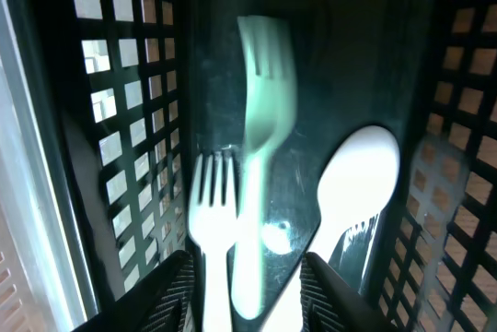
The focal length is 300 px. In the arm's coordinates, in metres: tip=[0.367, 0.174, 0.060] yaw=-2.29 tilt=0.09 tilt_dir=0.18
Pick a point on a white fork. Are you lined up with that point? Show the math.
White fork: pixel (212, 217)
Where the gripper would land: (254, 189)
Error right in the picture ≈ -0.022 m
Error up in the picture ≈ -0.015 m
Picture right, in the arm's axes = (cos(yaw), sin(yaw)) = (cos(-2.29), sin(-2.29)) = (-0.659, -0.752)
Picture up, in the arm's axes = (-sin(yaw), cos(yaw)) = (0.752, -0.659)
Move = error right × picture right + error up × picture up = -0.022 × (-0.659, -0.752) + (-0.015) × (0.752, -0.659) = (0.003, 0.026) m
Goal = tip + move = (0.367, 0.174) + (0.003, 0.026) = (0.370, 0.200) m
Length of the move = √(0.003² + 0.026²) = 0.026 m
Lined up (within 0.02 m)? 0.026 ≥ 0.02, so no
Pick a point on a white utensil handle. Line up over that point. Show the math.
White utensil handle: pixel (217, 312)
Where the gripper would land: (254, 189)
Error right in the picture ≈ -0.021 m
Error up in the picture ≈ -0.082 m
Picture right, in the arm's axes = (cos(yaw), sin(yaw)) = (cos(-2.29), sin(-2.29)) = (-0.659, -0.752)
Picture up, in the arm's axes = (-sin(yaw), cos(yaw)) = (0.752, -0.659)
Move = error right × picture right + error up × picture up = -0.021 × (-0.659, -0.752) + (-0.082) × (0.752, -0.659) = (-0.048, 0.070) m
Goal = tip + move = (0.367, 0.174) + (-0.048, 0.070) = (0.319, 0.244) m
Length of the move = √((-0.048)² + 0.070²) = 0.085 m
Already lined up (within 0.02 m)? 0.085 ≥ 0.02, so no
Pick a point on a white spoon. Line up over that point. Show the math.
White spoon: pixel (361, 173)
Where the gripper would land: (254, 189)
Error right in the picture ≈ 0.050 m
Error up in the picture ≈ 0.011 m
Picture right, in the arm's axes = (cos(yaw), sin(yaw)) = (cos(-2.29), sin(-2.29)) = (-0.659, -0.752)
Picture up, in the arm's axes = (-sin(yaw), cos(yaw)) = (0.752, -0.659)
Move = error right × picture right + error up × picture up = 0.050 × (-0.659, -0.752) + 0.011 × (0.752, -0.659) = (-0.025, -0.045) m
Goal = tip + move = (0.367, 0.174) + (-0.025, -0.045) = (0.342, 0.129) m
Length of the move = √((-0.025)² + (-0.045)²) = 0.051 m
Already lined up (within 0.02 m)? 0.051 ≥ 0.02, so no
